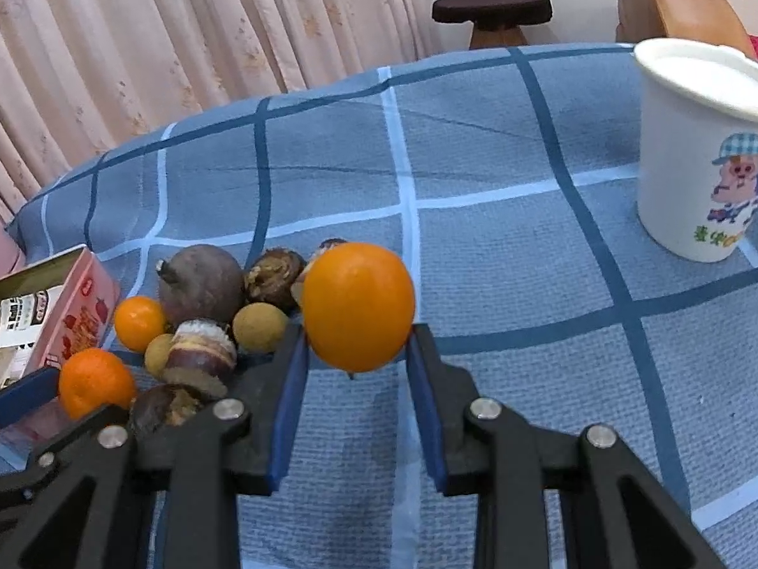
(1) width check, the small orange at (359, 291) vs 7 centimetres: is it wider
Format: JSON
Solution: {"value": false}
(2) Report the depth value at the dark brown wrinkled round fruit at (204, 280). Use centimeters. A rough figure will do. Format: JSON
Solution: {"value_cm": 19}
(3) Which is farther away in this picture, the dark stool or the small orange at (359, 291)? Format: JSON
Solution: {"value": "dark stool"}
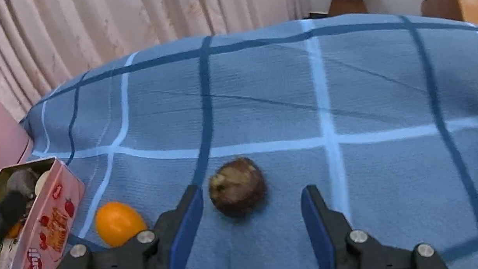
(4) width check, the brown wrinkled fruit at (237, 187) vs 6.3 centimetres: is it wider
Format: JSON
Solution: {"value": false}
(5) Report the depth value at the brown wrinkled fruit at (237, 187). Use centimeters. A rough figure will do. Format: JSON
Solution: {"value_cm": 15}
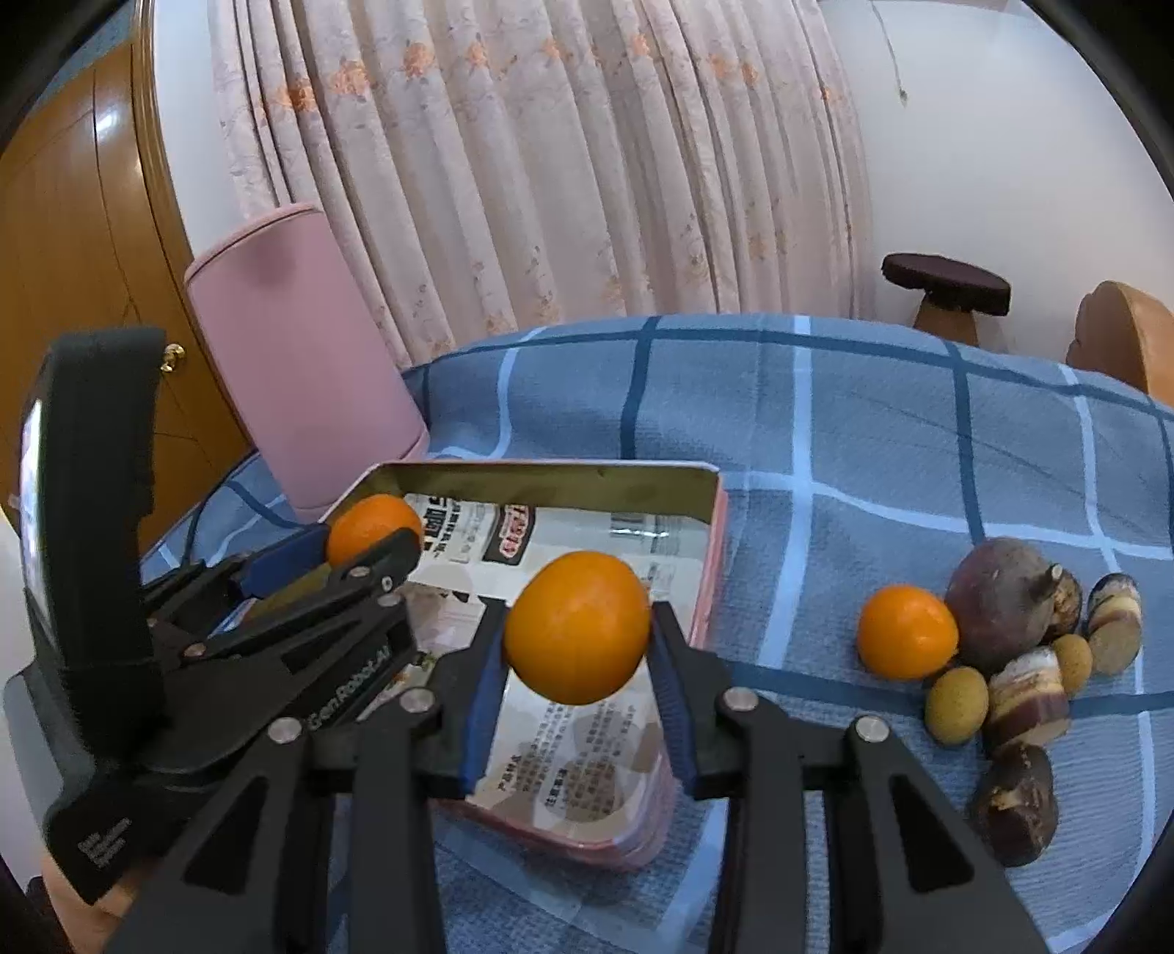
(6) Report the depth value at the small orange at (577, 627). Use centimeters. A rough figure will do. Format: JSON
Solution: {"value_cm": 10}
